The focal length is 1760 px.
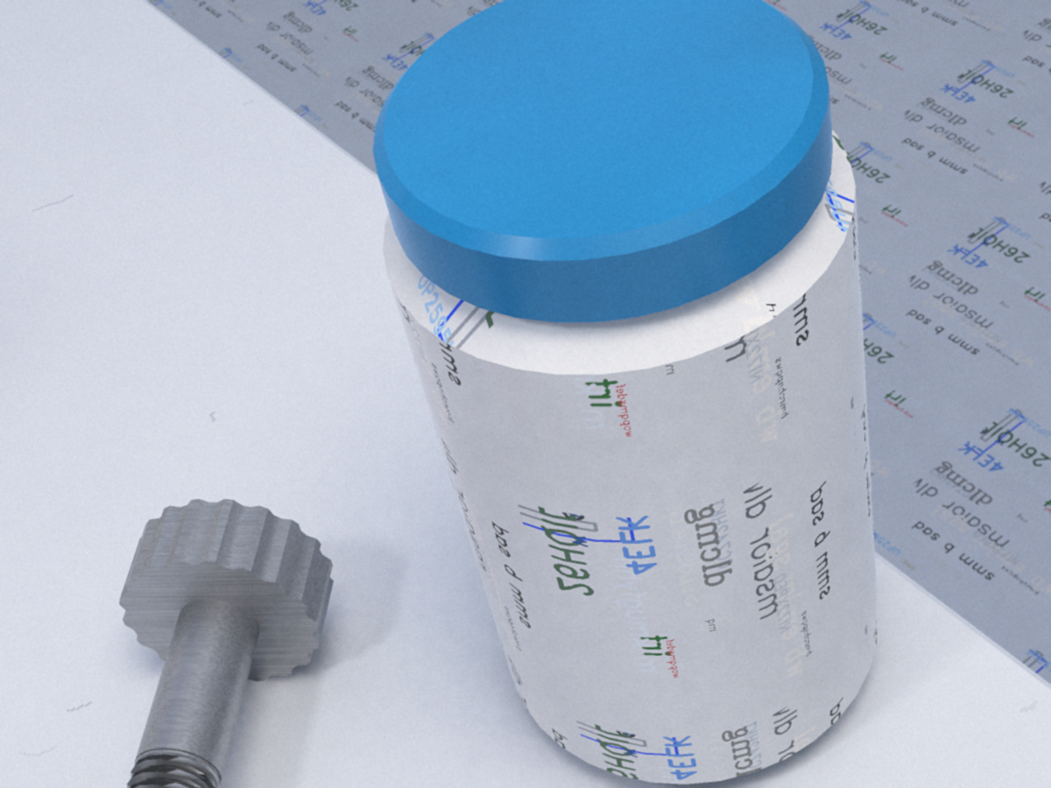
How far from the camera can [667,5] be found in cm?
25.6

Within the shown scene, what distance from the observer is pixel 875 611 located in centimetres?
31.4

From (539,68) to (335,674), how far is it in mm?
143

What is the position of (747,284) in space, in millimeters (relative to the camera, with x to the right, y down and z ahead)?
(30, -15, 236)

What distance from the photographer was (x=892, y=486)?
59.91 inches

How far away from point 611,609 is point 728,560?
21 millimetres

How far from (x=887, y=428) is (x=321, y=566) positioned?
1.284 meters

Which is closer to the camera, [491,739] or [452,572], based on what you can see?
[491,739]

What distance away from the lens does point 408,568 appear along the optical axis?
0.360 metres

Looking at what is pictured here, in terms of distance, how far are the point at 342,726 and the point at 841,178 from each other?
0.490 ft

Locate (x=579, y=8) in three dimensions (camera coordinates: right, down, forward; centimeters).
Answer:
(0.8, -5.7, 26.0)

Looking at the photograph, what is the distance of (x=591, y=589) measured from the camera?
0.271 metres

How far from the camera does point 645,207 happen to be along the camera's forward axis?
22.6 cm

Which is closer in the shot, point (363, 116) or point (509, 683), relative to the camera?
point (509, 683)

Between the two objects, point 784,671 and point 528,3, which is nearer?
point 528,3

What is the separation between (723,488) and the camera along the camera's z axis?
0.832 ft

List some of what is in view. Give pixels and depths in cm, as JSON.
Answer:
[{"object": "jar", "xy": [645, 368], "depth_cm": 23.4}]

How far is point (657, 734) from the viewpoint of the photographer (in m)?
0.296
